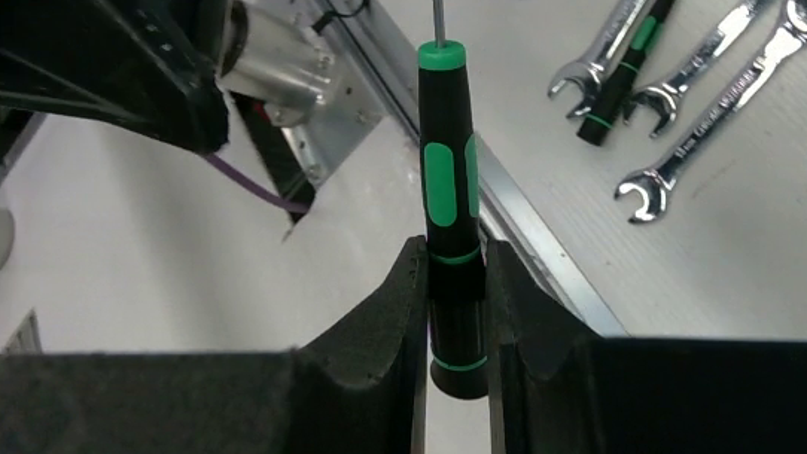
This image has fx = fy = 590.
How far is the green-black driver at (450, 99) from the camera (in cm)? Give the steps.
Real size ≈ 1.1 cm
Edge pixels: (419, 101), (469, 98)
Apparent size = √((469 - 419)² + (101 - 98)²) = 50 px
Distance from the camera = focal length × real size / apparent size = 590 × 1.1 / 50 = 13.0 cm
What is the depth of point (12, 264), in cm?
72.5
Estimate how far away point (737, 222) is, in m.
0.294
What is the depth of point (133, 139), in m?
0.619
